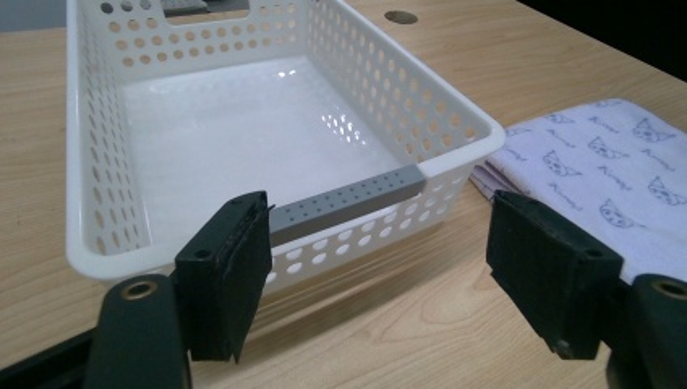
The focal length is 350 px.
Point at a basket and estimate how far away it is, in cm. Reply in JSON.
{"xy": [276, 101], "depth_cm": 33.6}
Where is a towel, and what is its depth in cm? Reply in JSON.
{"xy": [592, 158], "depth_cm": 27.7}
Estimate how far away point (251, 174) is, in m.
0.27
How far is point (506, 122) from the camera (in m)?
0.35
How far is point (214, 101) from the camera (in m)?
0.33
